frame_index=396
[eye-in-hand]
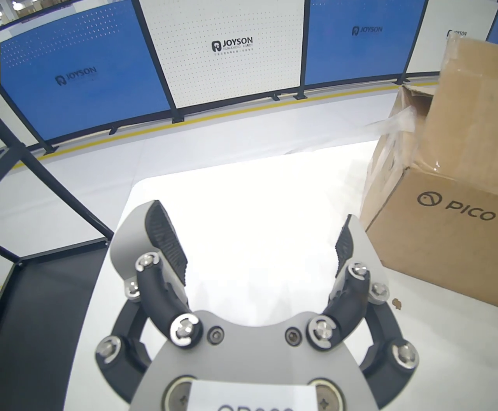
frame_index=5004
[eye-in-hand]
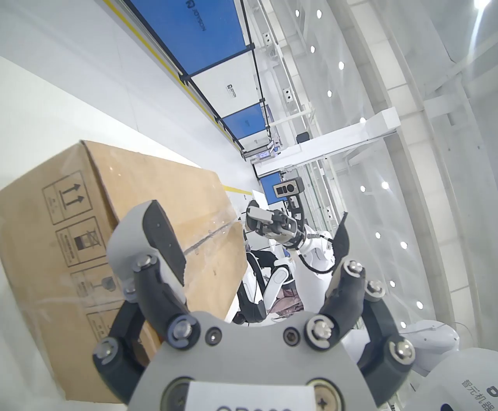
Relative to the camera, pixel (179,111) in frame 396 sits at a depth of 207 centimeters.
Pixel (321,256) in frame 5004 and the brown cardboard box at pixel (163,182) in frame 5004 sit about 39 centimeters from each other.
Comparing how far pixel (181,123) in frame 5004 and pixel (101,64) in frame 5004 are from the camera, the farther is pixel (181,123) in frame 5004.
